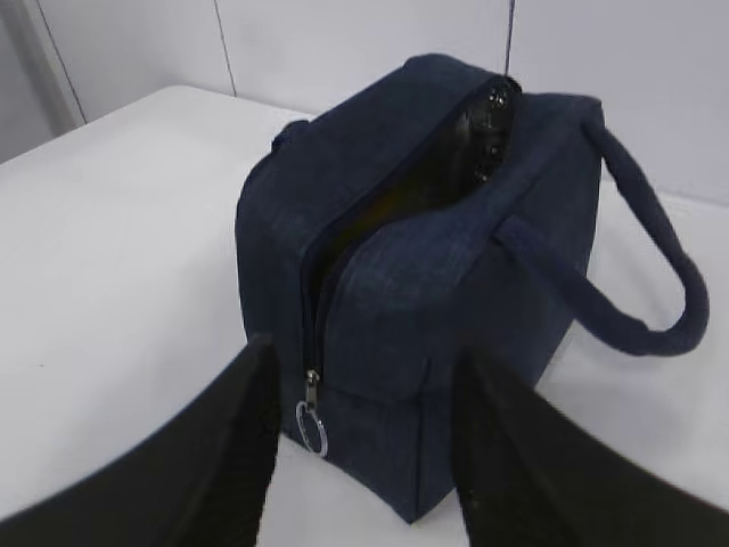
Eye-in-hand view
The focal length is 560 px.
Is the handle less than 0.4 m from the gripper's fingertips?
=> yes
